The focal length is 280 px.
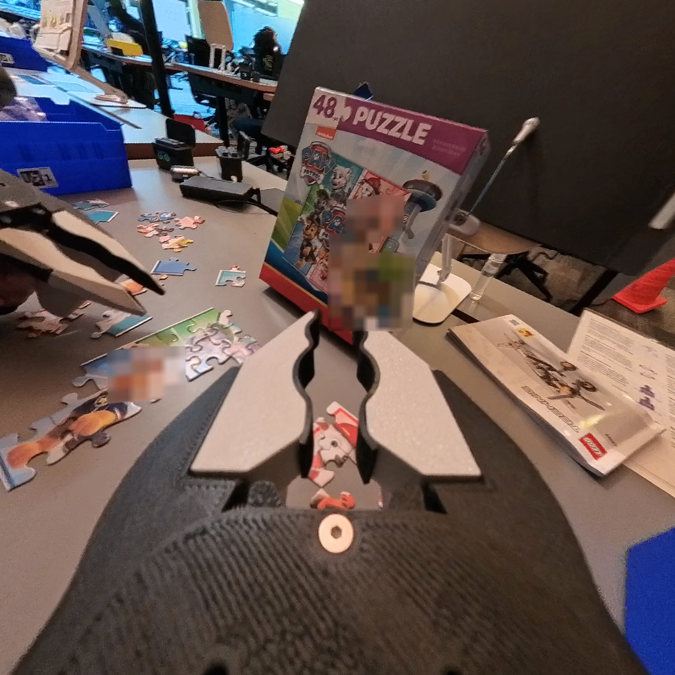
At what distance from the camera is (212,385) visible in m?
0.087

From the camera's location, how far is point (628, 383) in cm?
35.0

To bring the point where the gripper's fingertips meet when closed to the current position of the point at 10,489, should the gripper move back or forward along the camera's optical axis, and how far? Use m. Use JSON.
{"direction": "forward", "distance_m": 0.026}

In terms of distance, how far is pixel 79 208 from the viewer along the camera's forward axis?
455mm

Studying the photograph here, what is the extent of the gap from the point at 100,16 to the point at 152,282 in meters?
5.116

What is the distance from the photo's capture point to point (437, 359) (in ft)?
1.089

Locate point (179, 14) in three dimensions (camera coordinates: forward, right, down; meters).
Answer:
(4.357, -2.431, -4.973)

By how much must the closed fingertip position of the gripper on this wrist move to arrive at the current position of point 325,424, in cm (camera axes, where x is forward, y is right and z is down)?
(9.4, -1.1, 9.0)

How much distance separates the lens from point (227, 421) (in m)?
0.075

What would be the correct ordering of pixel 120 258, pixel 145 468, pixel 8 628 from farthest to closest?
pixel 120 258, pixel 8 628, pixel 145 468

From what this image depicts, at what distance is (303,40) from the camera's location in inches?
14.20

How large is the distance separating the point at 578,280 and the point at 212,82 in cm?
338.1

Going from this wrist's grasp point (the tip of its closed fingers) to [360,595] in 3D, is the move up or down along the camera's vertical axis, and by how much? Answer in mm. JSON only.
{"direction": "down", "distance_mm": 53}

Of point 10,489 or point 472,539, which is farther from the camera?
point 10,489

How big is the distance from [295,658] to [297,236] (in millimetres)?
328

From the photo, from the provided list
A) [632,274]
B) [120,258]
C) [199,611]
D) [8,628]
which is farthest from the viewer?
[120,258]

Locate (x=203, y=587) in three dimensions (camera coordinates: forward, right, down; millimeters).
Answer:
(43, -21, 38)

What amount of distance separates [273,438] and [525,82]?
1.145ft

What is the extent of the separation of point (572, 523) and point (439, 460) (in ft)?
0.807

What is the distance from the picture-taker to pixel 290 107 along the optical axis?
378 mm

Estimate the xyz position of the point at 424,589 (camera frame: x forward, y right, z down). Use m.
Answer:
(0.043, 0.013, 0.039)

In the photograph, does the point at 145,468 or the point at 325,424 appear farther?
the point at 325,424

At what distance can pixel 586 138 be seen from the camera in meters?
0.227

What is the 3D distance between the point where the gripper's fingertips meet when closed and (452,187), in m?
0.161

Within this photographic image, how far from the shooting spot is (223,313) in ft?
1.080

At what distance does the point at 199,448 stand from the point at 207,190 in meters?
0.605

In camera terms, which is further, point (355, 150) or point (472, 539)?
point (355, 150)
